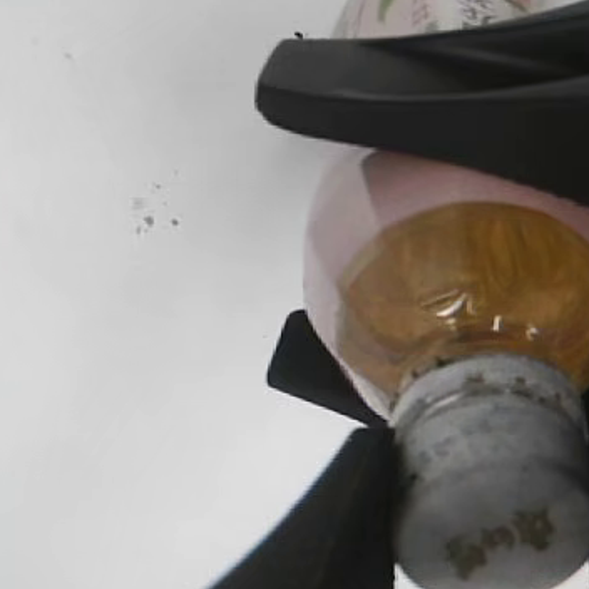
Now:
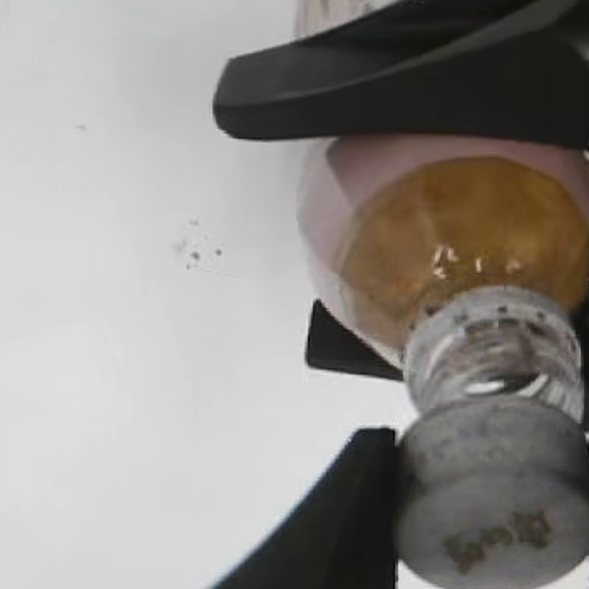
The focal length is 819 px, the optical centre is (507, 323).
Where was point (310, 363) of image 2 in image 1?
[269, 381]
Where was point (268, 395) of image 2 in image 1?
[187, 385]
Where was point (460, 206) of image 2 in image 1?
[498, 256]
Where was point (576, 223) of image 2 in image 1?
out of view
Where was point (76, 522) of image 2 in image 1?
out of view
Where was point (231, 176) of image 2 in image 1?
[212, 149]
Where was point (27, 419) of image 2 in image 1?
out of view
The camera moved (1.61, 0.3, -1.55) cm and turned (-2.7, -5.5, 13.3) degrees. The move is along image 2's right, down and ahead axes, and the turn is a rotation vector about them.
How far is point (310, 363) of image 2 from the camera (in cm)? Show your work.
Same point in image 1: (269, 381)
Lens distortion: small
Corrected for the turn = (269, 381) rotated by (2.7, 5.5, -13.3) degrees = (367, 385)
Shift in x = 367 - 310 = 57 px
Pixels from centre = 367 - 507 = -140 px
Depth = (focal length × move right - pixels from centre × move ahead) / shift = (819 × 1.61 - (-140) × (-1.55)) / 57 = (1318.59 - 217) / 57 = 1101.59 / 57 = 19.3 cm
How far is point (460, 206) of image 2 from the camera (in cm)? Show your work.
Same point in image 1: (498, 256)
Lens distortion: small
Corrected for the turn = (498, 256) rotated by (2.7, 5.5, -13.3) degrees = (556, 212)
Shift in x = 556 - 460 = 96 px
Pixels from centre = 556 - 507 = 49 px
Depth = (focal length × move right - pixels from centre × move ahead) / shift = (819 × 1.61 - 49 × (-1.55)) / 96 = (1318.59 - (-75.95)) / 96 = 1394.54 / 96 = 14.5 cm
